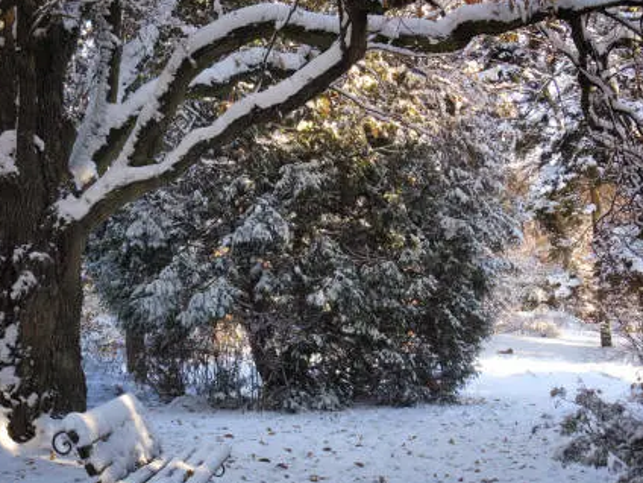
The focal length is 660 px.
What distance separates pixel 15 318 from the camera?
653 centimetres

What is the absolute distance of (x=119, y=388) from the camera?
1199 cm

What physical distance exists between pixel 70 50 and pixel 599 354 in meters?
18.2

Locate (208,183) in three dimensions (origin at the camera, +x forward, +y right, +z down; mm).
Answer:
(11779, -1957, -1015)

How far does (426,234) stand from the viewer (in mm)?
12444

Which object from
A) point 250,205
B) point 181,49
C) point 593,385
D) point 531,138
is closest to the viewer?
point 181,49

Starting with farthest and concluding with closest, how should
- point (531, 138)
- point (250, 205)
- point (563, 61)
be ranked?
point (531, 138) → point (250, 205) → point (563, 61)

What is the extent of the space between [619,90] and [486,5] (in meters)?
3.03

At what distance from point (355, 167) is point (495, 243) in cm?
366

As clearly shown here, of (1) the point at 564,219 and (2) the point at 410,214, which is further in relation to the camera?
(1) the point at 564,219

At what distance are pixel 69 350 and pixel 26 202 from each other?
5.01 feet

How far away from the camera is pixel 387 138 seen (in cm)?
1212

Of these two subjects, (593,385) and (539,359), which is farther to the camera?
(539,359)

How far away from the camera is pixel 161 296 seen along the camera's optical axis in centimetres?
1120

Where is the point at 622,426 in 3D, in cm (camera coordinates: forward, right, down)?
(489, 230, 141)

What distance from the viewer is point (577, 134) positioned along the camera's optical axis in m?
18.0

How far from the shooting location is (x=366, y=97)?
34.6 ft

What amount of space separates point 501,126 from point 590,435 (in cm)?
884

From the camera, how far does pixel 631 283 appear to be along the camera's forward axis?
20.4 m

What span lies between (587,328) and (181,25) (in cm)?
2464

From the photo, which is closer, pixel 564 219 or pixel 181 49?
pixel 181 49

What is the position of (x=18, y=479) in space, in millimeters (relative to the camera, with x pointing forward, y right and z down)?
(5887, -2608, 2056)

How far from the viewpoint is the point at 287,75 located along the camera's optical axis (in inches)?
326
